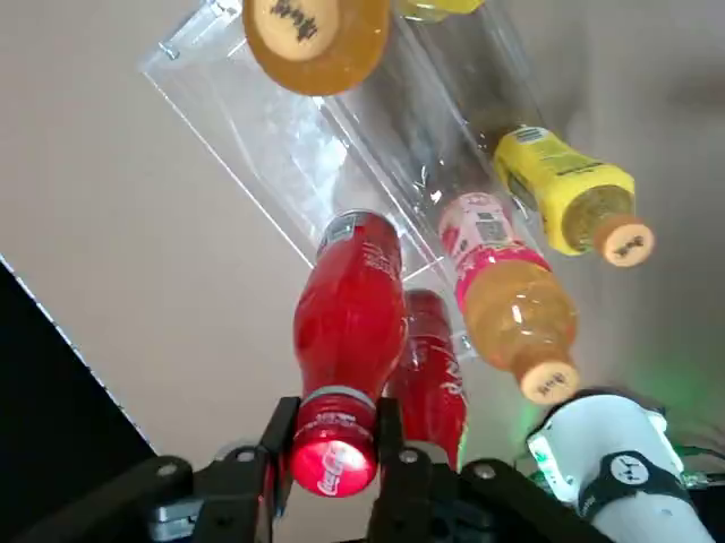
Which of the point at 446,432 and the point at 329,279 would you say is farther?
the point at 446,432

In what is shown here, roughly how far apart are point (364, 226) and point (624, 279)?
41.4 cm

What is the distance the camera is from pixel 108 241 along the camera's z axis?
525mm

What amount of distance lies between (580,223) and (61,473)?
662 mm

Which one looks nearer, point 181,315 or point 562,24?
point 562,24

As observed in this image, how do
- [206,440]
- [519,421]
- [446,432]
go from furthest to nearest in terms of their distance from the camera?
[206,440] → [519,421] → [446,432]

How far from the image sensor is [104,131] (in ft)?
1.51

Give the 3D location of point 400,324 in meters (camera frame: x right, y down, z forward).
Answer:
(0.016, 0.020, 0.193)

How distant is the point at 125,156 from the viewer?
0.47m

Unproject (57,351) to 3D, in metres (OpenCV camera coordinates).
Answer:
(-0.418, 0.100, 0.593)

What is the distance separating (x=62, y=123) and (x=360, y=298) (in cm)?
45.2

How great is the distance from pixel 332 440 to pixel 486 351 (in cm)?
15.9

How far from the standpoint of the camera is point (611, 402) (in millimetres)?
592

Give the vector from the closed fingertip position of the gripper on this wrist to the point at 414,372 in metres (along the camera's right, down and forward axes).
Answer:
(0.040, 0.010, 0.123)

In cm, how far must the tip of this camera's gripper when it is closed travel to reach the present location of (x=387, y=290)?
6.4

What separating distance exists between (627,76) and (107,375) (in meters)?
0.74

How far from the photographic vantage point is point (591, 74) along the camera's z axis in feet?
1.36

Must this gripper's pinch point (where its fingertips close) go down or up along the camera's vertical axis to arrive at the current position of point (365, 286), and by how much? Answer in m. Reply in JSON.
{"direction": "up", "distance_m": 0.047}

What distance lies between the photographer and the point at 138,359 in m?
0.61

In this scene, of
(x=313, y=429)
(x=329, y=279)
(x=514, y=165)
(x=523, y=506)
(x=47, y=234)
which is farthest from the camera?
(x=47, y=234)

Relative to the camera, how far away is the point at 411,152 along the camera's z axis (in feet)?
1.50

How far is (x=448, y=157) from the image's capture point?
1.511 feet

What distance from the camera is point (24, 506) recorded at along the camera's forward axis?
51.0 centimetres

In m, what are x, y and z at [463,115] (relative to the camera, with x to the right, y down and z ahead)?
(0.100, -0.163, 0.439)

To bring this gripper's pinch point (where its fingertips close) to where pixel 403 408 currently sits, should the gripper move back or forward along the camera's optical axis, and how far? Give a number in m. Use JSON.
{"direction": "forward", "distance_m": 0.102}

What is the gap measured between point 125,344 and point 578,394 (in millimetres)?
635

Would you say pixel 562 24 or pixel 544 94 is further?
pixel 544 94
